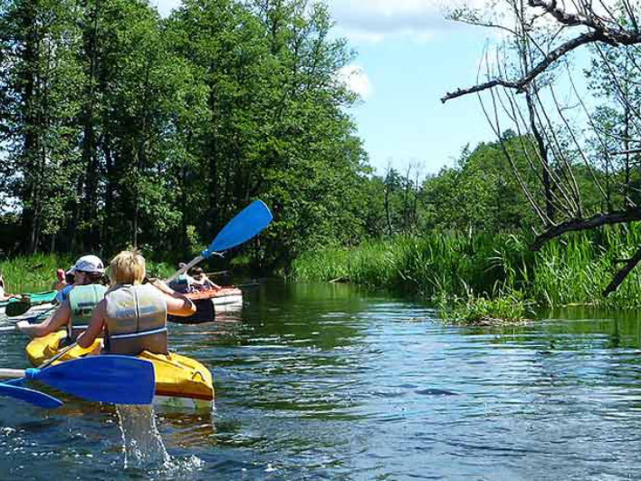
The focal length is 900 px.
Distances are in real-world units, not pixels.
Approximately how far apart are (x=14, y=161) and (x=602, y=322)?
24.5 metres

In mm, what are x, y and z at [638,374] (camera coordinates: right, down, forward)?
(3162, 1332, 9015)

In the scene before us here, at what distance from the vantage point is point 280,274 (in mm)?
37995

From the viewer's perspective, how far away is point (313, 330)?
1409 cm

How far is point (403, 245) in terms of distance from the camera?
2183cm

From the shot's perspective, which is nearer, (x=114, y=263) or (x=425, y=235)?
(x=114, y=263)

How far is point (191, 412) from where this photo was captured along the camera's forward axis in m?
7.27

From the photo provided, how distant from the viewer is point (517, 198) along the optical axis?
43.7m

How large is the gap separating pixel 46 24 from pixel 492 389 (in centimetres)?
2653

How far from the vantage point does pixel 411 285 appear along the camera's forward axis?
70.6ft

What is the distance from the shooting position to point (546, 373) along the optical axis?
9.31 metres

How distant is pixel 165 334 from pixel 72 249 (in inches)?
1095

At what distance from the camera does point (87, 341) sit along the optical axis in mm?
6975

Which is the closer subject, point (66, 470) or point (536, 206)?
point (66, 470)

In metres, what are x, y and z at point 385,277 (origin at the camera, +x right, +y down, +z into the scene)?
(1.71, 0.98, 23.73)

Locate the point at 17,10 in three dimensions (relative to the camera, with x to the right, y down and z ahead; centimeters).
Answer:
(-1060, -805, 3103)

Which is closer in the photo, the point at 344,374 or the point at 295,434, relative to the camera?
the point at 295,434

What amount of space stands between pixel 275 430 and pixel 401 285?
51.6ft

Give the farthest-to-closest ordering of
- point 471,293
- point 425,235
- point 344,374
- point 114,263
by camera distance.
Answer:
point 425,235 > point 471,293 > point 344,374 > point 114,263

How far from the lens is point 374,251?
89.3 ft

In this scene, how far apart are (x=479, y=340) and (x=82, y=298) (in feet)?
18.7

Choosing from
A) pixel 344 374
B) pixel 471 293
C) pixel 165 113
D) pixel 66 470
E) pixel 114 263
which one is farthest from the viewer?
pixel 165 113

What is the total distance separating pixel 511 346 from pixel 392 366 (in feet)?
6.86
